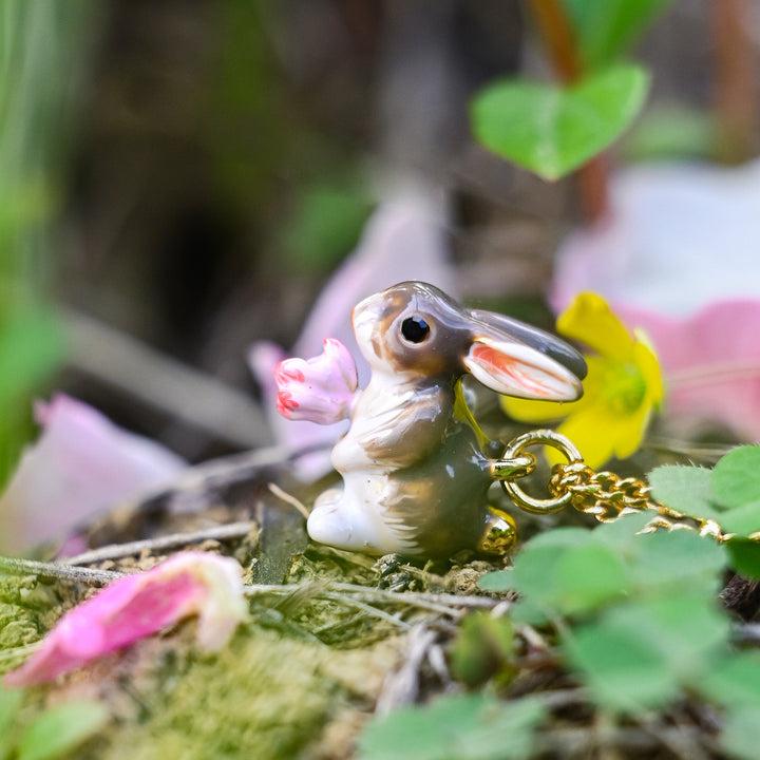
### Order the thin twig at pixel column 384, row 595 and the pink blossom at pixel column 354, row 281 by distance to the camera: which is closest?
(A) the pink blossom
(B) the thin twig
(B) the thin twig

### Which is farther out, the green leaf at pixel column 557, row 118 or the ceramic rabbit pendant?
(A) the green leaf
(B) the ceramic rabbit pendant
(A) the green leaf

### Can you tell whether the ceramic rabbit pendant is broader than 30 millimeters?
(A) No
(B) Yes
(A) No

